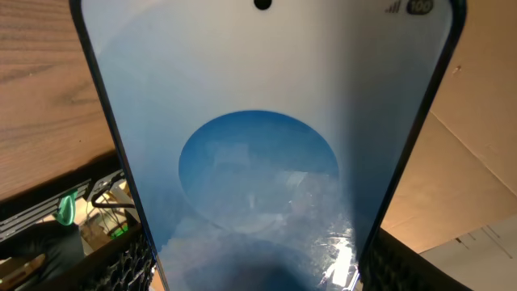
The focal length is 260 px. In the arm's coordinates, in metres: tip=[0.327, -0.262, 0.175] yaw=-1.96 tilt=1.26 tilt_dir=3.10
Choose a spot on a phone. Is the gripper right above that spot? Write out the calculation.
Phone: at (266, 94)
Spot straight below the gripper: (257, 238)
Offset right in the picture ≈ 0.035 m
Offset up in the picture ≈ 0.033 m
Picture right, in the arm's axes = (cos(yaw), sin(yaw)) = (cos(-1.96), sin(-1.96)) = (-0.379, -0.925)
Picture up, in the arm's axes = (-sin(yaw), cos(yaw)) = (0.925, -0.379)
Move = offset right × picture right + offset up × picture up = 0.035 × (-0.379, -0.925) + 0.033 × (0.925, -0.379) = (0.017, -0.045) m
New position = tip + move = (0.327, -0.262) + (0.017, -0.045) = (0.344, -0.307) m
Distance to move = √(0.017² + (-0.045)²) = 0.048 m
Lined up (within 0.02 m)? 0.048 ≥ 0.02, so no
